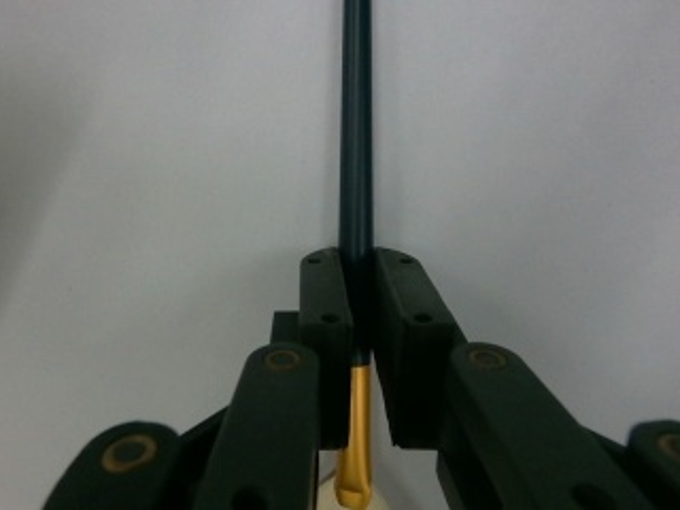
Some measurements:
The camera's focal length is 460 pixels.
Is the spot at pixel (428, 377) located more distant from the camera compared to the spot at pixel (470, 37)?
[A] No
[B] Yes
A
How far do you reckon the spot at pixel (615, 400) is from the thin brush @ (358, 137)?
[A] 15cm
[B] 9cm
B
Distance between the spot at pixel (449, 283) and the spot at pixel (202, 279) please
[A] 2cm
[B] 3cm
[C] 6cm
C
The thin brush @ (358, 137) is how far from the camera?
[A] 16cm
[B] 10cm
B
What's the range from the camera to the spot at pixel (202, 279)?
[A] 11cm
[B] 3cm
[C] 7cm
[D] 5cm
A
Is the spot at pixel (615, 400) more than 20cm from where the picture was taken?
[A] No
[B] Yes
A
